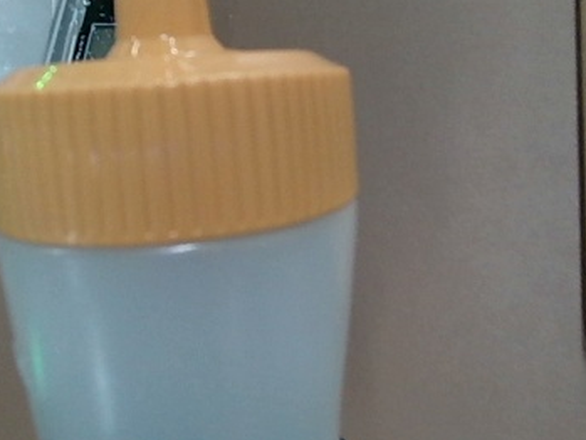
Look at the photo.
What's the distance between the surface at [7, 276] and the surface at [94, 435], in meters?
0.023 meters
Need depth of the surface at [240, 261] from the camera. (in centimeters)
7.4 centimeters
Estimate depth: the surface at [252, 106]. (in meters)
0.071 meters
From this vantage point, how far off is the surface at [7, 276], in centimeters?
8.3 centimeters
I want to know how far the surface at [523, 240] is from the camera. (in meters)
0.285 meters
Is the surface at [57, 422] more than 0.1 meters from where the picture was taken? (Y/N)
N
